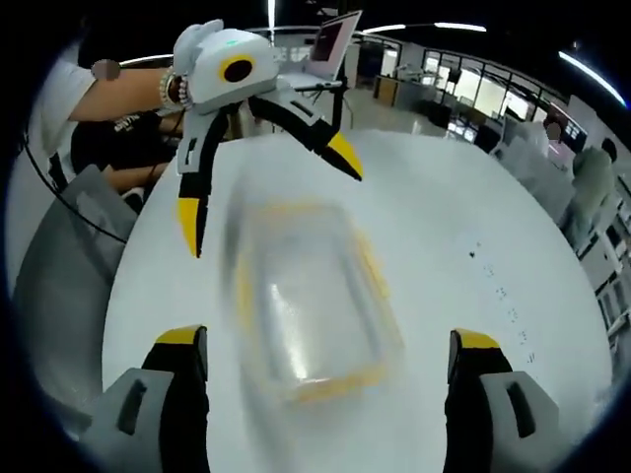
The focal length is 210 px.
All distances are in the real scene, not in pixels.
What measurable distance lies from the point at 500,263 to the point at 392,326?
0.249m

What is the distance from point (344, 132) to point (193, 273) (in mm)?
551

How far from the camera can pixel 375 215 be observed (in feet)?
1.058

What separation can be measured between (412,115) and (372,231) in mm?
4845

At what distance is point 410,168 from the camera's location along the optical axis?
1.445 feet

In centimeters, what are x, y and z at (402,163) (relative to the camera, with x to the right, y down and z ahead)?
(19.2, -18.7, 45.7)

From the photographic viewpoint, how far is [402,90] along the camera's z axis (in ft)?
11.732

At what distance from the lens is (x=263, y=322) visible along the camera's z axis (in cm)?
20.4

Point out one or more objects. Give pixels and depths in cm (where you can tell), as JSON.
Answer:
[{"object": "container", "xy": [306, 305], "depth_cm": 22.1}, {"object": "laptop", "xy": [330, 39]}]

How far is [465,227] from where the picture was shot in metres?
0.321

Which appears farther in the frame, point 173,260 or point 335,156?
point 173,260

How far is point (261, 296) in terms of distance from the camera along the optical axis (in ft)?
0.737

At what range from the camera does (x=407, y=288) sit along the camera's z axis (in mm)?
239

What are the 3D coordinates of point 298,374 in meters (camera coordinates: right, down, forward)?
(-0.024, 0.130, 0.171)

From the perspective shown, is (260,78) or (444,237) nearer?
(260,78)

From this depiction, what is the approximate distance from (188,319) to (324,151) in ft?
0.773

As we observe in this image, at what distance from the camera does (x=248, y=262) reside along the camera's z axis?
253 mm

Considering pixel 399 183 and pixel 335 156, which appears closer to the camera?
pixel 335 156
